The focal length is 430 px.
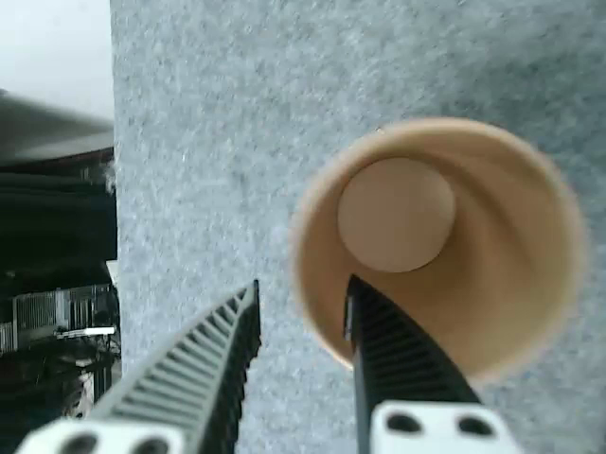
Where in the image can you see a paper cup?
[445,285]

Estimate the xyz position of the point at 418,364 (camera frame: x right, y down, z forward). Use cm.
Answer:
(2.7, 3.0, 9.2)

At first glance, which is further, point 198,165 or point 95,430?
point 198,165

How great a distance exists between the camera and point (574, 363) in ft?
0.498

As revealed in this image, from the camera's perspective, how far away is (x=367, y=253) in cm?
18.2

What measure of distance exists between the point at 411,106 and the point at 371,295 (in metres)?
0.091

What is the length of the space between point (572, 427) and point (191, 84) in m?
0.215

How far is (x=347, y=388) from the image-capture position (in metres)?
0.183

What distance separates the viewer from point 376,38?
180 millimetres

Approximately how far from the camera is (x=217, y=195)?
8.17 inches

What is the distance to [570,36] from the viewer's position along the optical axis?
0.504 ft

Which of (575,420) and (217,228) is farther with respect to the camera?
(217,228)

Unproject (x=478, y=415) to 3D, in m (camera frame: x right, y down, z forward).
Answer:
(0.032, 0.034, 0.076)

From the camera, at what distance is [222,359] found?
9.4 centimetres

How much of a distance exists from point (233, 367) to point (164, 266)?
0.137 metres

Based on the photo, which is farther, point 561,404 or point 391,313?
point 561,404

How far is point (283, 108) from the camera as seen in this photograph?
19.5 cm

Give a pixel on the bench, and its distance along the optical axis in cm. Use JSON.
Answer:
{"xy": [209, 142], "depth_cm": 21.0}

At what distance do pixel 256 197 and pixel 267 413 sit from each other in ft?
0.326
